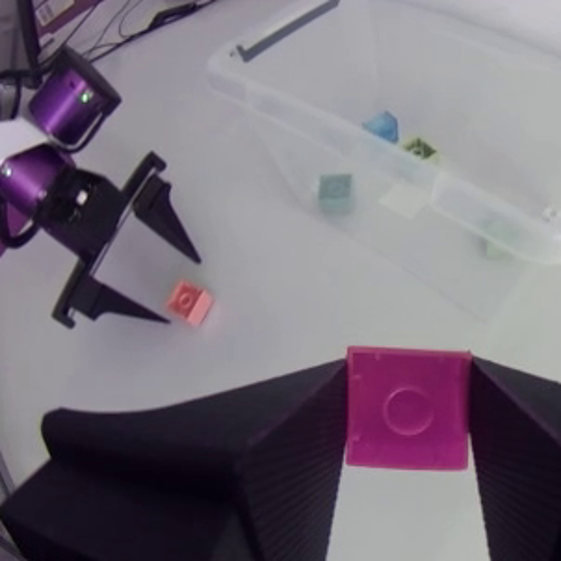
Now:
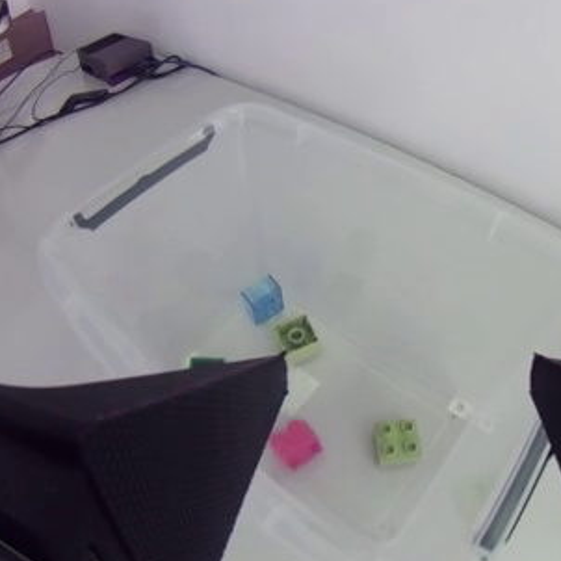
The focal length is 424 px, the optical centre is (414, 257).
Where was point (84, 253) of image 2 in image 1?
[241, 78]
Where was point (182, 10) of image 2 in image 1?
out of view
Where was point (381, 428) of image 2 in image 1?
[489, 221]
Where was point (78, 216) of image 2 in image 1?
[239, 47]
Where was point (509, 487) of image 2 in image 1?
out of view
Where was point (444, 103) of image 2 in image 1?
out of view
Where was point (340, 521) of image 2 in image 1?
[454, 305]
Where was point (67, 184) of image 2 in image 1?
[174, 78]
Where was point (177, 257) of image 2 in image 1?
[312, 91]
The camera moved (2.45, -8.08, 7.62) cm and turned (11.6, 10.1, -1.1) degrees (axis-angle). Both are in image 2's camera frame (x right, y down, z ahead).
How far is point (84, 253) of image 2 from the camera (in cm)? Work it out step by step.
Match in image 1: (241, 78)
Lens distortion: too large to triangulate
Depth by eye ≈ 20.6 cm
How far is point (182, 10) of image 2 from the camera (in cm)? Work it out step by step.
Match in image 1: out of view, so can't triangulate
Depth by eye ≈ 63.7 cm
